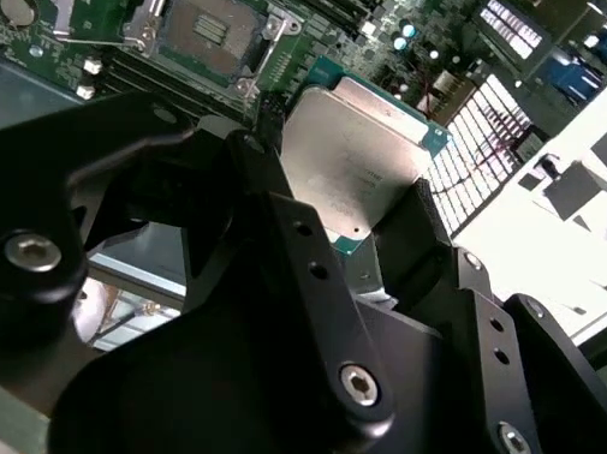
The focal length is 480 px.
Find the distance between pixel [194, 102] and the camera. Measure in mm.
352
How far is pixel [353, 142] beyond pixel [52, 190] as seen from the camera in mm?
67
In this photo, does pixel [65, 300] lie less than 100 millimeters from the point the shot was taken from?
Yes
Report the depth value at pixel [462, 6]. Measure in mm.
311
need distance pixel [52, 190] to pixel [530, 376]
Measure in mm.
111
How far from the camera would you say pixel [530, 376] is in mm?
114
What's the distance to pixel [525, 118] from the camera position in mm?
241
